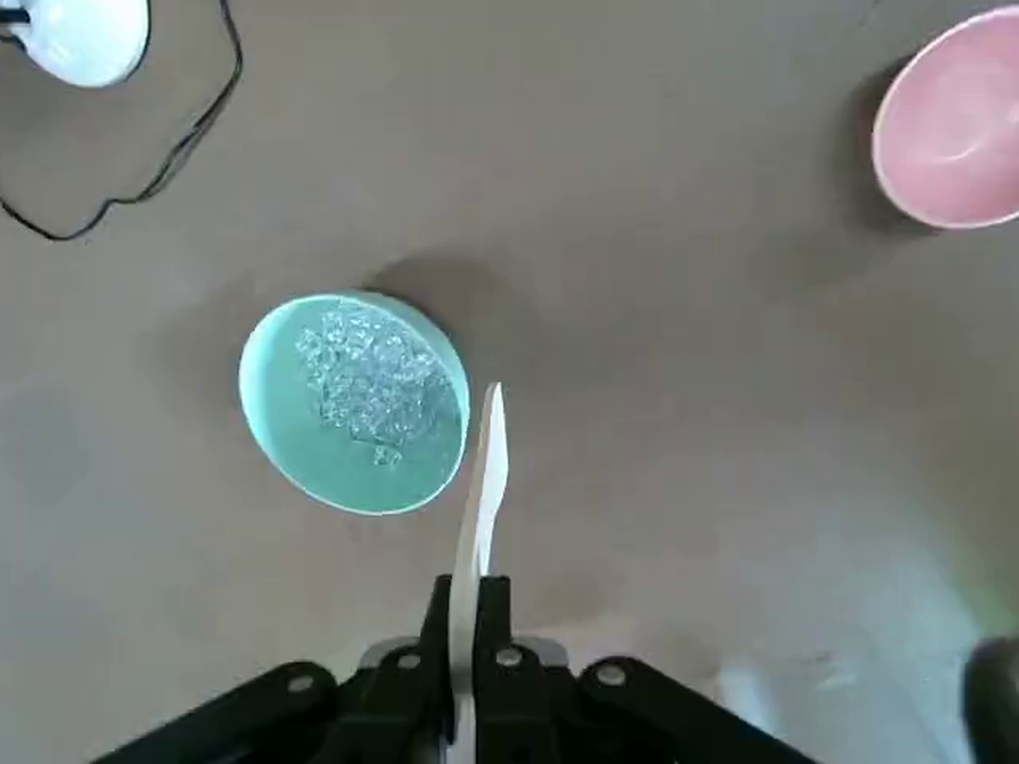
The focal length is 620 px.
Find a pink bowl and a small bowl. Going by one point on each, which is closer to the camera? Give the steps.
Pink bowl: pixel (946, 128), depth ≈ 40.4 cm
Small bowl: pixel (316, 454), depth ≈ 55.4 cm
Comparison: 40.4 < 55.4
Closer: pink bowl
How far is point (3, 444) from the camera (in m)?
0.753
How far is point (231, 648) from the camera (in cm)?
82.2
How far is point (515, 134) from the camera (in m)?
0.475
